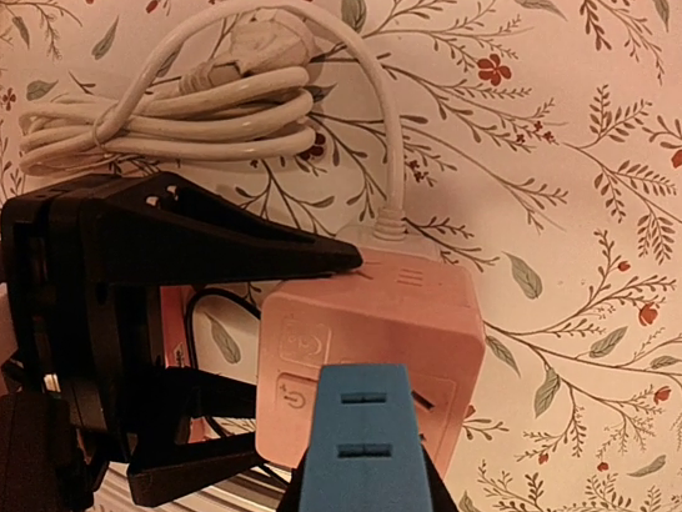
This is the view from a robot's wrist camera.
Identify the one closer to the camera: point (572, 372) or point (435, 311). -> point (435, 311)
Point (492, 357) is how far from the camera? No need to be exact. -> 197 millimetres
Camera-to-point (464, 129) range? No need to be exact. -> 173 millimetres
